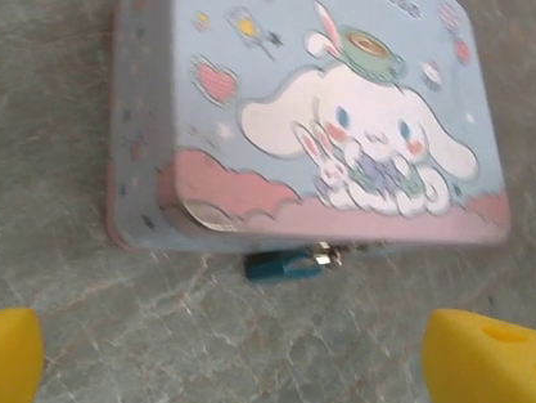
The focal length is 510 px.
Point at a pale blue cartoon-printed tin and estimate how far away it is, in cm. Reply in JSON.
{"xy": [298, 93], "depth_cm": 18.7}
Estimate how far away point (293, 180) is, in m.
0.174
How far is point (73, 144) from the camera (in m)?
0.216
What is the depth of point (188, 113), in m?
0.160
